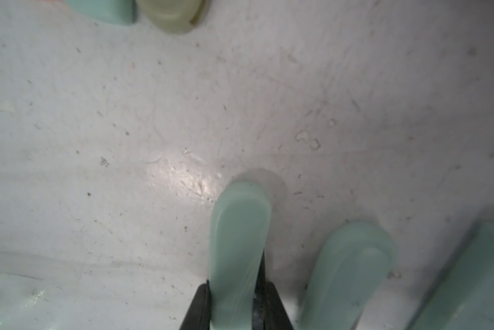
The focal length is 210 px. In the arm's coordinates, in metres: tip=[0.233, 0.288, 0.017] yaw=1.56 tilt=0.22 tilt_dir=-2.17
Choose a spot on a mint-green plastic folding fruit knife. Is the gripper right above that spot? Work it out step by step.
Mint-green plastic folding fruit knife: at (238, 242)
Where the gripper would land: (238, 295)
Gap right in the image ≈ 0.001 m
Gap up in the image ≈ 0.033 m
Image right, in the arm's axes = (cos(yaw), sin(yaw)) = (cos(1.56), sin(1.56)) = (0.011, 1.000)
Image up, in the arm's axes = (-sin(yaw), cos(yaw)) = (-1.000, 0.011)
Move = gap right * image right + gap up * image up = 0.001 * (0.011, 1.000) + 0.033 * (-1.000, 0.011) = (-0.033, 0.001) m
Target = tip + move = (0.233, 0.288) + (-0.033, 0.001) = (0.200, 0.289) m
Distance to move = sqrt((-0.033)^2 + 0.001^2) = 0.033 m
Lined up (within 0.02 m)? 0.033 >= 0.02, so no
